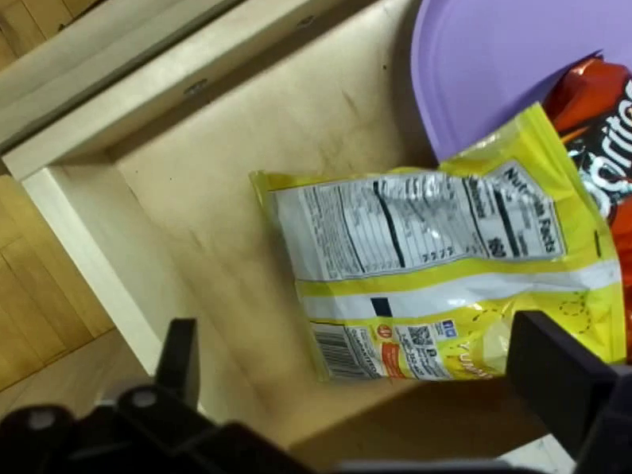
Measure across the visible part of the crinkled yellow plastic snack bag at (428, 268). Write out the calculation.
True size ≈ 14.1 cm
Endpoints: (301, 299), (607, 226)
Apparent size = √((607 − 301)² + (299 − 226)²) = 315 px
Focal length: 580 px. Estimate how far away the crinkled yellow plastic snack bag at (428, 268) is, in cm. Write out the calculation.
Distance = focal length × true size ÷ apparent size = 580 × 14.1 ÷ 315 = 26.0 cm
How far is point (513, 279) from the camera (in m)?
0.25
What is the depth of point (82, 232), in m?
0.24
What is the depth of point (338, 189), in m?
0.27
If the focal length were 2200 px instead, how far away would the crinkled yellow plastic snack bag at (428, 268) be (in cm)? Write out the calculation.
Distance = focal length × true size ÷ apparent size = 2200 × 14.1 ÷ 315 = 98.5 cm
